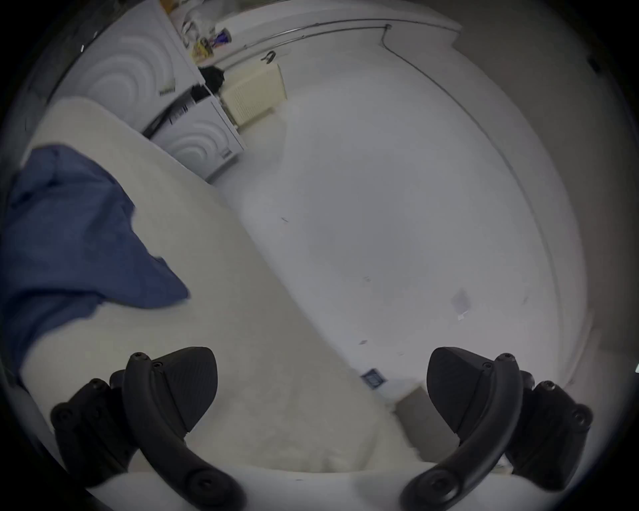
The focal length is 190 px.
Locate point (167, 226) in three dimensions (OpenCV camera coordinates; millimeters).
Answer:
(-384, -75, 376)

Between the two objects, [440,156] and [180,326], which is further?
[440,156]

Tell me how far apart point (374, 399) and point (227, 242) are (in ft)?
3.638

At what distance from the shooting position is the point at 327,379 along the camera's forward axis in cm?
59.5

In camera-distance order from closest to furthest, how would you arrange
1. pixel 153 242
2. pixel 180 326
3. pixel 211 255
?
pixel 180 326
pixel 153 242
pixel 211 255

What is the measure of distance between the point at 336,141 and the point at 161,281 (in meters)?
1.463

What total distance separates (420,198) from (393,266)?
0.557 metres

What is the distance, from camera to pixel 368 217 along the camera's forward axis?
123.3cm

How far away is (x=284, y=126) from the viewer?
4.409ft

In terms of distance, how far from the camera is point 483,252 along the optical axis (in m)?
1.153

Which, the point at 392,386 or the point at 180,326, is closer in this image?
the point at 180,326

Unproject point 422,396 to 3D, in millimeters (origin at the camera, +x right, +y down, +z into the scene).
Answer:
(728, 1003, 974)

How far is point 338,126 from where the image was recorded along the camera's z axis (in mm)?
1314

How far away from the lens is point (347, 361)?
3.417 ft

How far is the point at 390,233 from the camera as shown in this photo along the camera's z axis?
121.6 cm

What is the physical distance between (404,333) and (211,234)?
49.88 inches

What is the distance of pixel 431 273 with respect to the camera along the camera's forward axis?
1.172 m

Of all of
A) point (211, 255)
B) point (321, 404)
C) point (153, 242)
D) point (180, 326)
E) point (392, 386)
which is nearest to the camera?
point (180, 326)

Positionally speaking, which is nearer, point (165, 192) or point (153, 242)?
point (153, 242)

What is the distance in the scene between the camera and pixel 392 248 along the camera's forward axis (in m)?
1.206

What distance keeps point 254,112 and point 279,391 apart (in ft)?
5.258

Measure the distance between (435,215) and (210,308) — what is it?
143.8 centimetres

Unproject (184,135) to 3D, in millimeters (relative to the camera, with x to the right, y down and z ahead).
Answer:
(-694, -619, 675)
